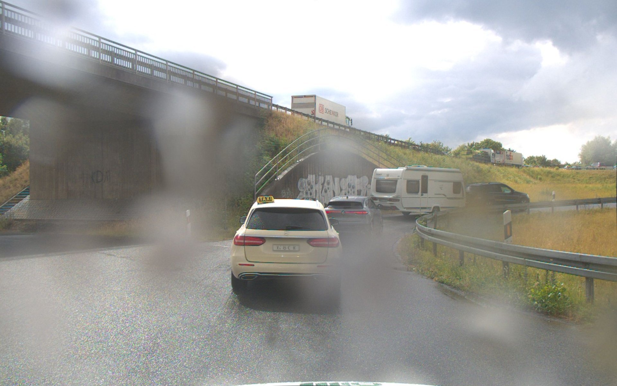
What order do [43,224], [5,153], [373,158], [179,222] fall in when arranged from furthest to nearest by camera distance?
[5,153], [373,158], [43,224], [179,222]

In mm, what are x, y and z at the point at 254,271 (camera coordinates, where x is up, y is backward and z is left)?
(-1150, -7679, 869)

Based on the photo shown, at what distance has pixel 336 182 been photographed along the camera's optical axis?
30.9m

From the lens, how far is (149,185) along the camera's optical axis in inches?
1101

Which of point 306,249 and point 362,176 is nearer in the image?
point 306,249

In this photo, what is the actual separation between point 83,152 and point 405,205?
60.7 ft

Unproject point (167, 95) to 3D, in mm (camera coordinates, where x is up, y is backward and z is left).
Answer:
(4415, -25474, 7182)

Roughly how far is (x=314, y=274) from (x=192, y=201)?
61.8ft

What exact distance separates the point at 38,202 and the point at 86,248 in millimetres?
18388

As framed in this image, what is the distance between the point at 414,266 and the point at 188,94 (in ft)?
61.3

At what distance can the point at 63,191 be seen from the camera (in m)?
30.4

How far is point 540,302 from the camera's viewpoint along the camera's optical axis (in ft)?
23.6

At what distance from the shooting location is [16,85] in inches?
771

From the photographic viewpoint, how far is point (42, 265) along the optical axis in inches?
457

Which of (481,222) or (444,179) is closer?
(481,222)

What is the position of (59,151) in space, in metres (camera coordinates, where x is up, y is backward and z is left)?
(2.15, -30.55, 14.95)

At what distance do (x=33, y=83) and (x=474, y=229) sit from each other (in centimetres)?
1866

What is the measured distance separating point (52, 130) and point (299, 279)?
2805cm

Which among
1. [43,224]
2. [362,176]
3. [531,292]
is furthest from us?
[362,176]

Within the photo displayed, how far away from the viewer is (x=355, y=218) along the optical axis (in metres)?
16.9

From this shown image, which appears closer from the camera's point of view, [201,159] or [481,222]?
[201,159]

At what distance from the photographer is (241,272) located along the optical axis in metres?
7.68

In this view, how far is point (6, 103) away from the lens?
22678mm
